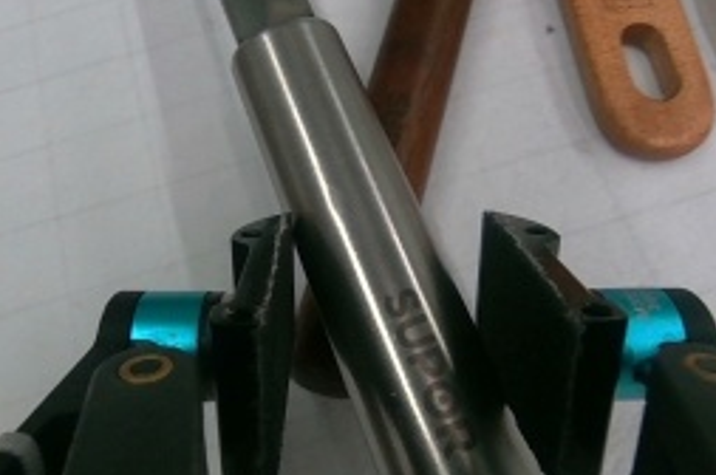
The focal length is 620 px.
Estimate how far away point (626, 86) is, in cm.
13.1
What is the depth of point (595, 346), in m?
0.07
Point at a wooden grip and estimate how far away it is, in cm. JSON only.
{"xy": [624, 9], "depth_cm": 13.7}
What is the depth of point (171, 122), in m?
0.15
